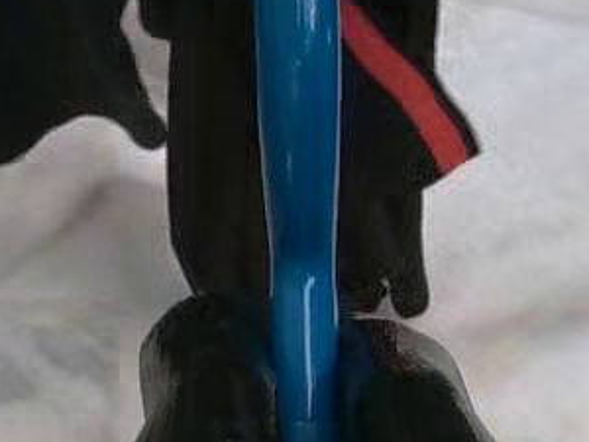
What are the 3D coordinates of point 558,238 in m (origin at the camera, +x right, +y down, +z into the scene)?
(0.282, 0.021, 0.877)

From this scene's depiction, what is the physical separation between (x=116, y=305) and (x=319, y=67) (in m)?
0.779

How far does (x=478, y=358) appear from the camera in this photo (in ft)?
2.695

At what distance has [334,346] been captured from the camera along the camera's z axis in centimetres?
8.6

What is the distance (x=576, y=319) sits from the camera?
0.843 metres

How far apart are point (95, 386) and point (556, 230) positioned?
52.1 centimetres

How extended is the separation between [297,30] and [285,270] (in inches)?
1.05

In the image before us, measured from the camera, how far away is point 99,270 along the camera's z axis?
2.786ft

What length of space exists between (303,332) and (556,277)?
0.823m

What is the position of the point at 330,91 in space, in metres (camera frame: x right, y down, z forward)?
(0.004, -0.014, 0.090)

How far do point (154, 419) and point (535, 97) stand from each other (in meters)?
0.931

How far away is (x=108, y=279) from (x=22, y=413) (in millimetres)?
167

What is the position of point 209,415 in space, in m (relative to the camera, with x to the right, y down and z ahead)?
(-0.008, 0.017, 0.069)

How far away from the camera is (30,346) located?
0.815 meters

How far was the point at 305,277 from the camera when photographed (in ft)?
0.290

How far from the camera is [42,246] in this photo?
2.813 ft

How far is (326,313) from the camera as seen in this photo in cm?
8.7

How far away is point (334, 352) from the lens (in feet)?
0.282
